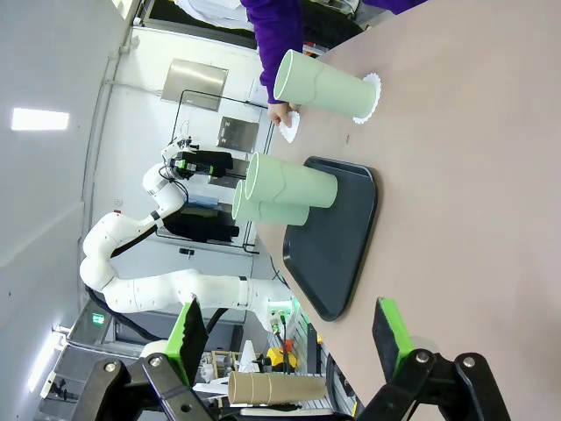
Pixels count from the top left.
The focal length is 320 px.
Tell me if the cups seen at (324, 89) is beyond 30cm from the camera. yes
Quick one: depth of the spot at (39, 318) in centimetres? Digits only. 251.3
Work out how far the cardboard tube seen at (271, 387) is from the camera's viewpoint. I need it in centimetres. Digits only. 70.9
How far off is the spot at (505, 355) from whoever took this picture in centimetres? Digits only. 21.2
